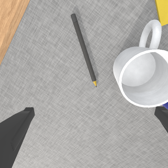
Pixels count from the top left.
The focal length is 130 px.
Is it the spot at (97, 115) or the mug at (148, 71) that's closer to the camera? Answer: mug at (148, 71)
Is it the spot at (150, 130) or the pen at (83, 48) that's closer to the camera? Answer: pen at (83, 48)
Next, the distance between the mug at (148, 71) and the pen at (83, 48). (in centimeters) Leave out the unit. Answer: 12.8
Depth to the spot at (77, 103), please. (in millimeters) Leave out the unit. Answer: 280
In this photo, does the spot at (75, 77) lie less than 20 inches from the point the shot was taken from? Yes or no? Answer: yes
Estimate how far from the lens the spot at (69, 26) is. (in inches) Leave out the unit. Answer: 9.1
